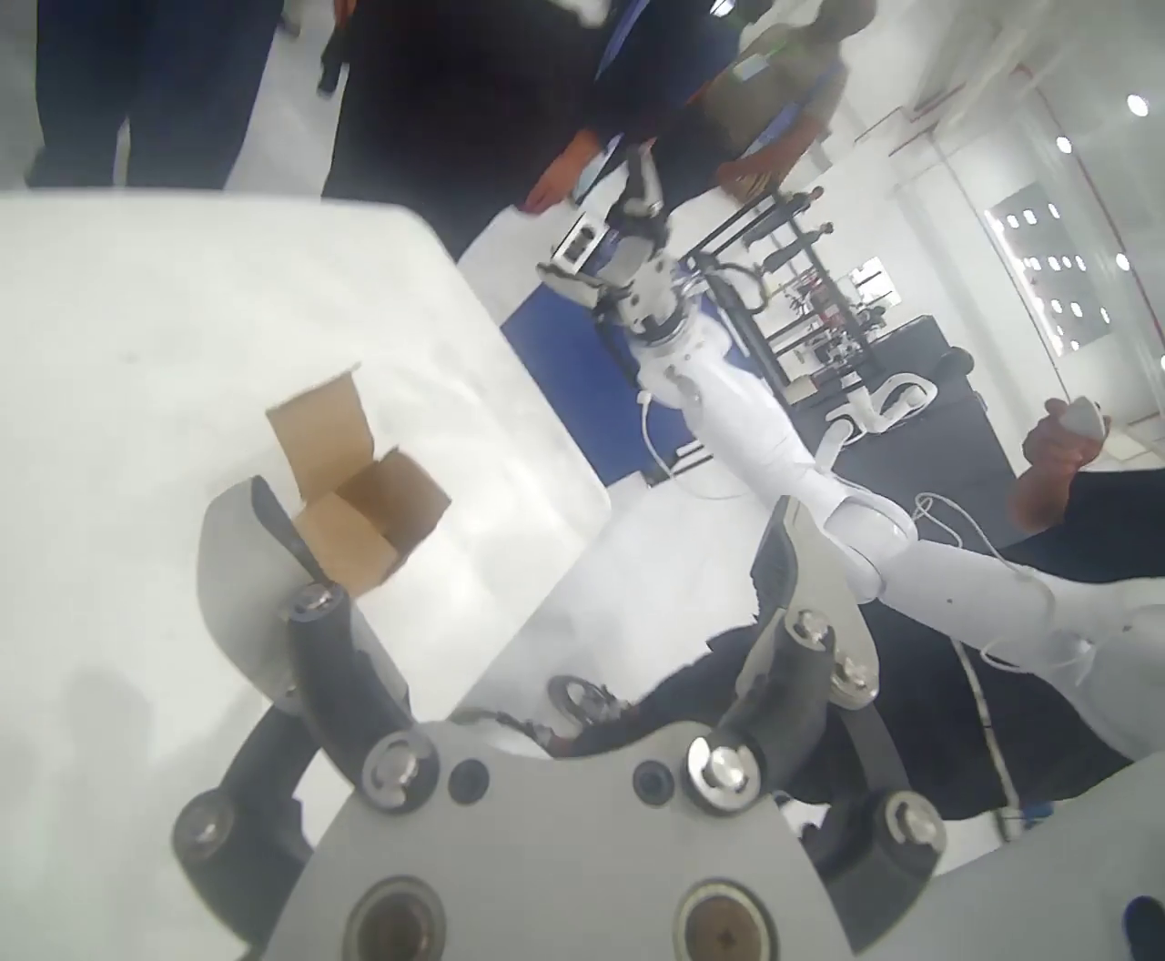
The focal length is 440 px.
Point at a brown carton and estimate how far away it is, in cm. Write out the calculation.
Location: (366, 515)
Edge pixels: (284, 403), (405, 559)
Size in pixels = sqrt((405 - 284)^2 + (559 - 403)^2) = 197 px
True size ≈ 14.5 cm
Distance from the camera = focal length * true size / size in pixels = 440 * 14.5 / 197 = 32.4 cm
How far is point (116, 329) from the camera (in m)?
0.342
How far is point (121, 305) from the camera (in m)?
0.352
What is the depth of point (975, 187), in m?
4.597
